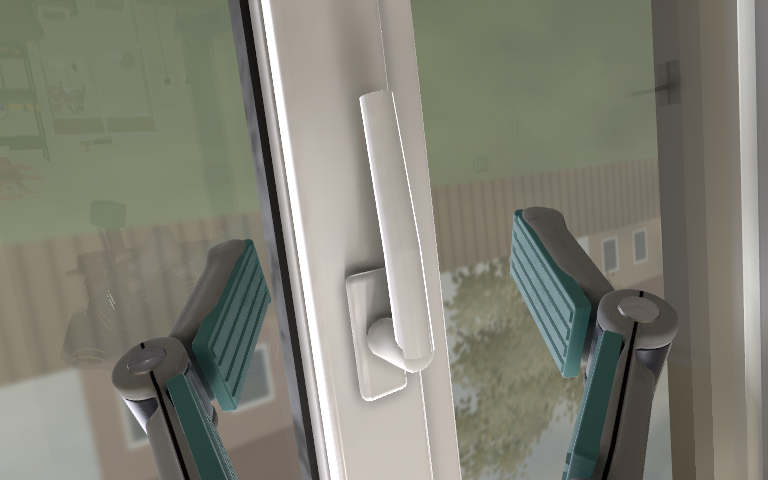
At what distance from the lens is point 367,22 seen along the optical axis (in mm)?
240

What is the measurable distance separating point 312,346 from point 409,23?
0.205m

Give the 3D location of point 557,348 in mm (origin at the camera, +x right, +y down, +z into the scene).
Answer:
(43, 27, 112)

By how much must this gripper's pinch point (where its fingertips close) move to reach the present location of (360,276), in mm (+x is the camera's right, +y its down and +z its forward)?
(-13, 11, 99)

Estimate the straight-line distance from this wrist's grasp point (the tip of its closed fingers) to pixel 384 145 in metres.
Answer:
0.076

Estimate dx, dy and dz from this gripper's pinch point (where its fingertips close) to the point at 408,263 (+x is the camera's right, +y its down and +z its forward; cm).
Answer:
(1.0, 0.2, 6.3)

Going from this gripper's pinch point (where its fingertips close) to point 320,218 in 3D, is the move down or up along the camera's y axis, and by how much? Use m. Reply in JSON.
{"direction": "up", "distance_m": 0.020}

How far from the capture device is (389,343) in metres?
0.216

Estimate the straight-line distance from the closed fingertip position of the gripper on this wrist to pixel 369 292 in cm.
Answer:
10.3

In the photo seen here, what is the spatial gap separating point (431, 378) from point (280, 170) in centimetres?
16.8

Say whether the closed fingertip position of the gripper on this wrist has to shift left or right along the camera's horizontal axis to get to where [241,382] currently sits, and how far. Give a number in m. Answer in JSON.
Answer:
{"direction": "left", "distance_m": 0.038}

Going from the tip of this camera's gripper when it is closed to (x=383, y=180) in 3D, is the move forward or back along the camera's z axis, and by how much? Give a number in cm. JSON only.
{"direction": "forward", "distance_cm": 6.0}

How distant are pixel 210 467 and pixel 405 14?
27.4 centimetres

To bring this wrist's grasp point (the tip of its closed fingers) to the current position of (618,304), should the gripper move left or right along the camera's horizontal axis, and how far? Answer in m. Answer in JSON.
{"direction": "right", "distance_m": 0.049}

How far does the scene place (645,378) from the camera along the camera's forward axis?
8.9 cm

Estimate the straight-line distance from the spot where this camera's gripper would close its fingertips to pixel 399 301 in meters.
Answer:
0.070

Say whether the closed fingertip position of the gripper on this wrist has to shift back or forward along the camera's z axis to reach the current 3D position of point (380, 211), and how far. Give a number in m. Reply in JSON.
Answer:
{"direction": "forward", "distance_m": 0.064}

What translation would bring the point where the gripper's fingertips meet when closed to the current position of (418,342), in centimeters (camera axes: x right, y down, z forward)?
(1.5, 3.8, 6.9)

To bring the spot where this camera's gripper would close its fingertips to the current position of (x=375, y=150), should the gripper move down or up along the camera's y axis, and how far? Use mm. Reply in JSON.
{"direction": "up", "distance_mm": 48}

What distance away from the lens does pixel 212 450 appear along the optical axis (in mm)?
78
